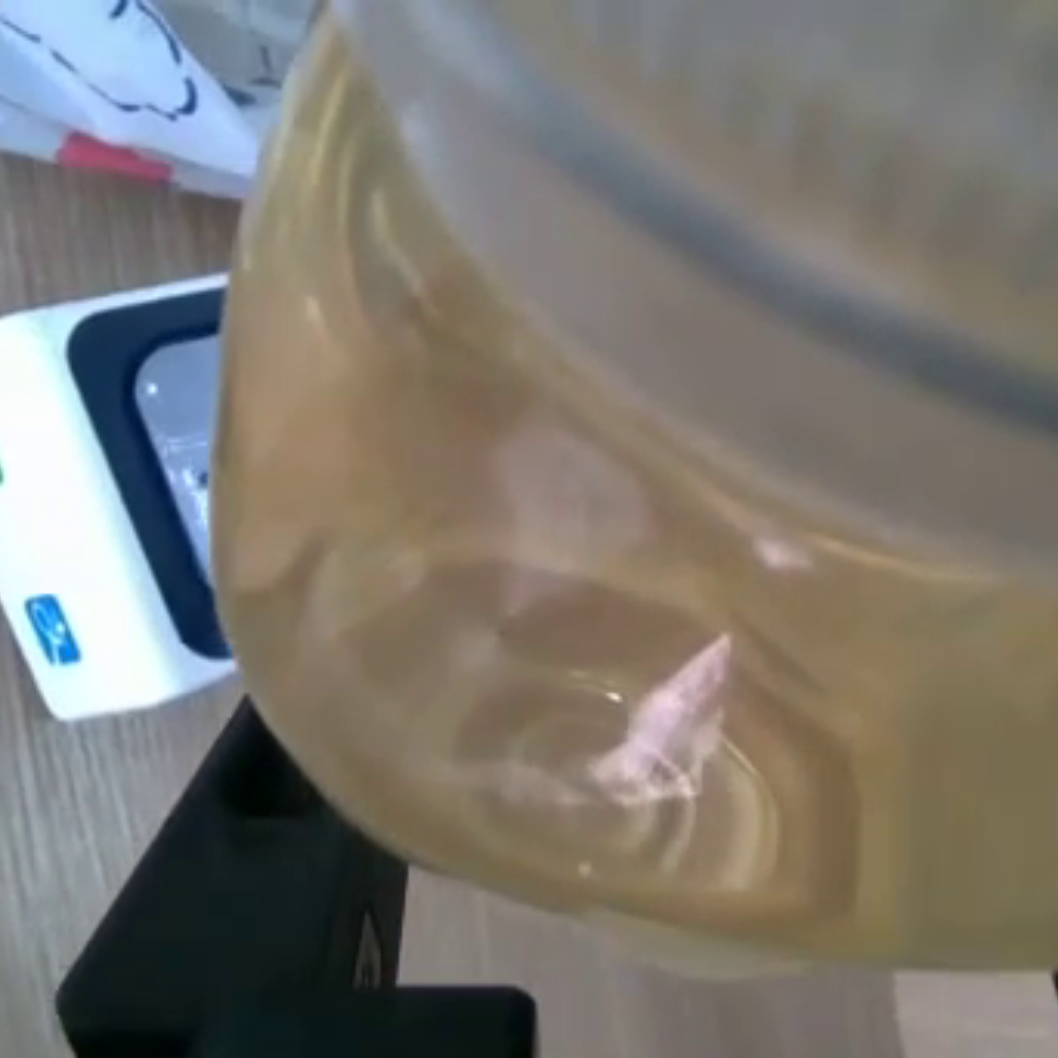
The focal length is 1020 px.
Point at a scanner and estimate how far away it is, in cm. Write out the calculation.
Location: (78, 508)
Opposite edges: (57, 303), (134, 711)
Span in pixels = √((134 − 57)² + (711 − 303)²) = 415 px
True span ≈ 9.2 cm
Distance = focal length × true span ÷ span in pixels = 1020 × 9.2 ÷ 415 = 22.6 cm
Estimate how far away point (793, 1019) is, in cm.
48.8
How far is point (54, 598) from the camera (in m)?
0.233
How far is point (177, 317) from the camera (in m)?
0.236
